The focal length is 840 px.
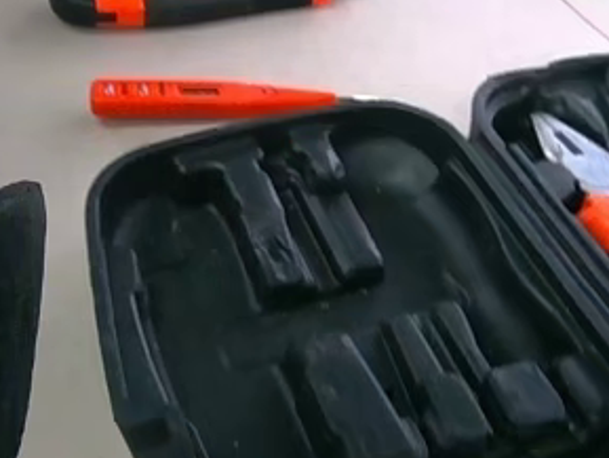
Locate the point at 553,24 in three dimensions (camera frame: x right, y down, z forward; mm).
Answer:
(118, -97, 395)

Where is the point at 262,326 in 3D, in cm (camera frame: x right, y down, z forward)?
(-1.3, 2.9, 26.1)

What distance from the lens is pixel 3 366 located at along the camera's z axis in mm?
85

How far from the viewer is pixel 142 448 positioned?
22.0 centimetres

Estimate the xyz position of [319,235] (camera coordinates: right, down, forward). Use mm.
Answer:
(4, 2, 278)

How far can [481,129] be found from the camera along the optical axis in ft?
0.996

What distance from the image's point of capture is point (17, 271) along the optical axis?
0.090 m

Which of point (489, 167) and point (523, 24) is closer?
point (489, 167)

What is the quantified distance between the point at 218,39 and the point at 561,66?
0.149m

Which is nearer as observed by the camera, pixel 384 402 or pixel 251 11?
pixel 384 402

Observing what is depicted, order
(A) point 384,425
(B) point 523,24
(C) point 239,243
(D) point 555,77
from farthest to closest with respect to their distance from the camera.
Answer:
(B) point 523,24
(D) point 555,77
(C) point 239,243
(A) point 384,425

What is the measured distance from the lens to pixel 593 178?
0.299 meters

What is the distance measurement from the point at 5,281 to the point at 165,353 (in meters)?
0.166

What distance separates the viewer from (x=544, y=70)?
1.064 feet

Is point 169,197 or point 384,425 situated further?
point 169,197

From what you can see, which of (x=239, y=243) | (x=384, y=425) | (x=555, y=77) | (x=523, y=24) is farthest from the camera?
(x=523, y=24)

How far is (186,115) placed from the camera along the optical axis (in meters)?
0.334

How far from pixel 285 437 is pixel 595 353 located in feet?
0.309

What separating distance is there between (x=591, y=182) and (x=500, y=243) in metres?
0.046

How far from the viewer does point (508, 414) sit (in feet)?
0.785

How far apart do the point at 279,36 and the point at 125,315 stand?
178 millimetres

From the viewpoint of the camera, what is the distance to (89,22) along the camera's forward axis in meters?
0.368

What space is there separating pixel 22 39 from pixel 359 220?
0.188m
